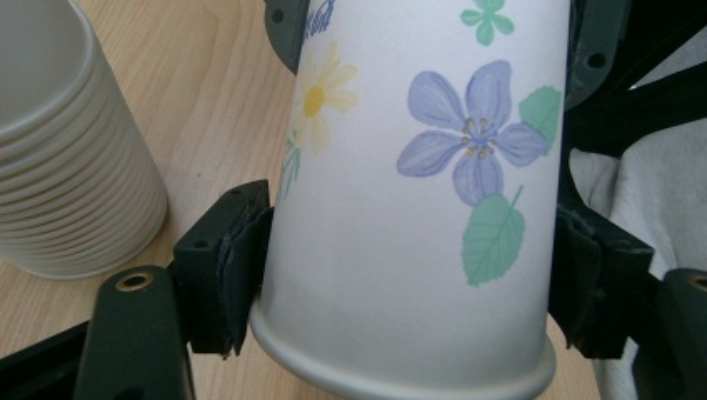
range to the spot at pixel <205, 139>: 21.3 cm
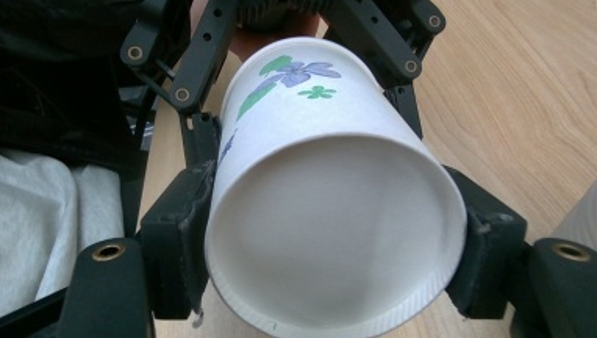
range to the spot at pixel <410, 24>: 14.6 cm
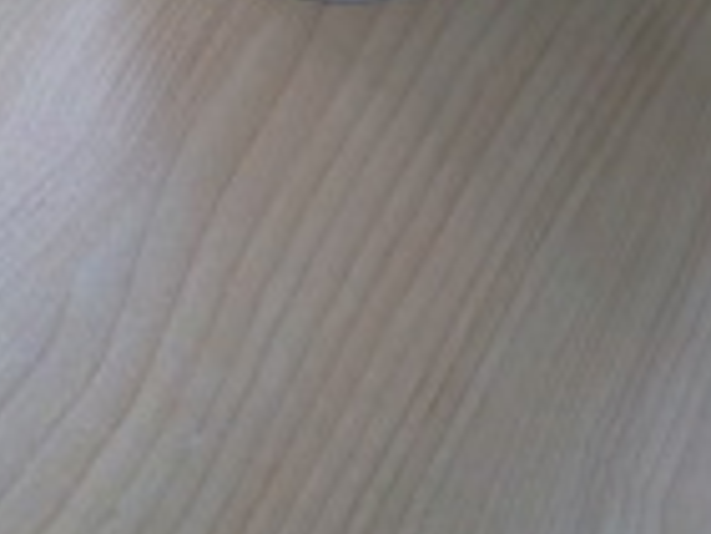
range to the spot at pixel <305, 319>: 21.6 cm
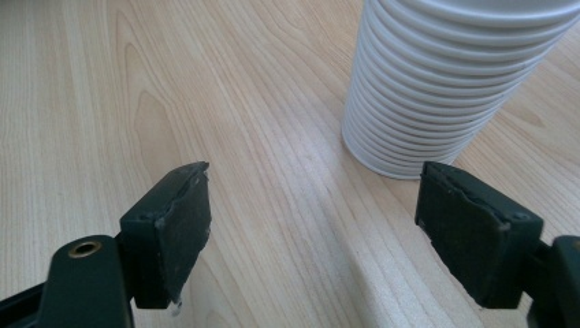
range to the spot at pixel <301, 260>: 15.1 cm
